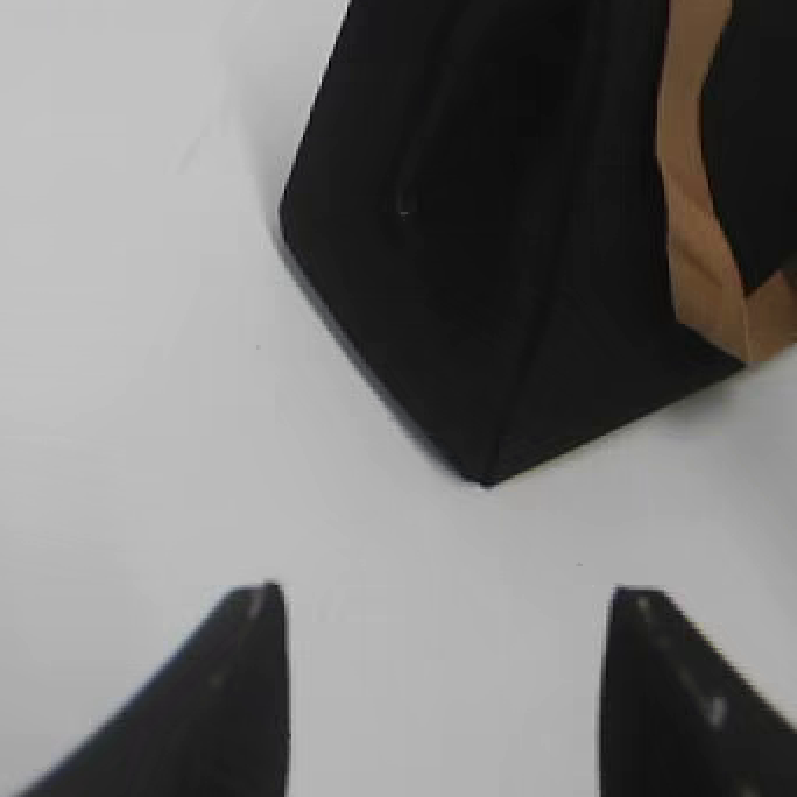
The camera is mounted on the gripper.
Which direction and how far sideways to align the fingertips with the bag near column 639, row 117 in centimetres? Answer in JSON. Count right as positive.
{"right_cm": 6.0}

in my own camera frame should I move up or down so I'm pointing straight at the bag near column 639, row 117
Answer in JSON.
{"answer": "up"}

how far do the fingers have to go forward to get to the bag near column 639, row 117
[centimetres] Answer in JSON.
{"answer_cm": 24.9}

